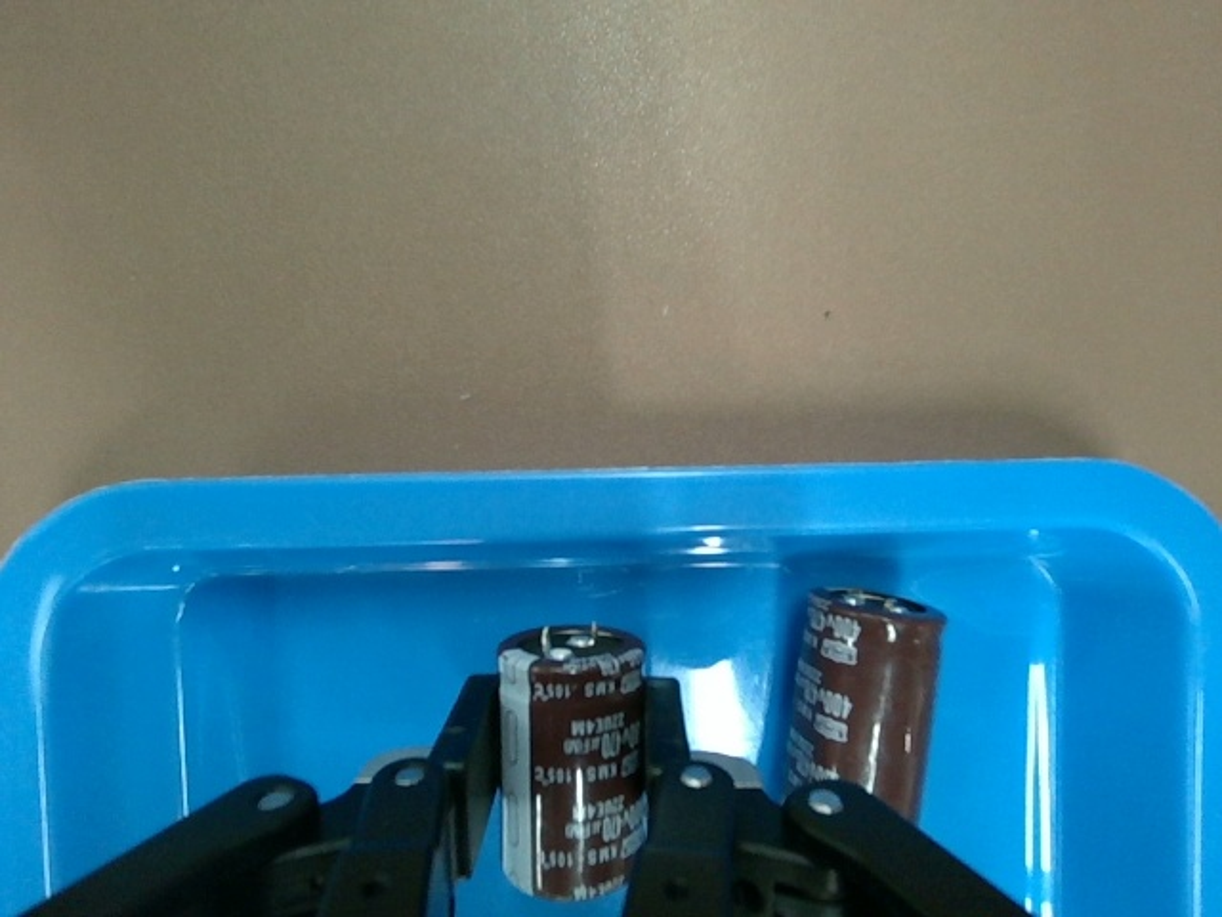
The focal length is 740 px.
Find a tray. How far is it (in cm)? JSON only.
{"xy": [205, 635], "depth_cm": 17.6}
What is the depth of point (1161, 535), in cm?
15.2
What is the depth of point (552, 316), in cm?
17.8
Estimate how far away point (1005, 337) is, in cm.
18.1
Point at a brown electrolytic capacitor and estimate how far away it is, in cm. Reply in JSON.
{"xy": [871, 648], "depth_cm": 15.4}
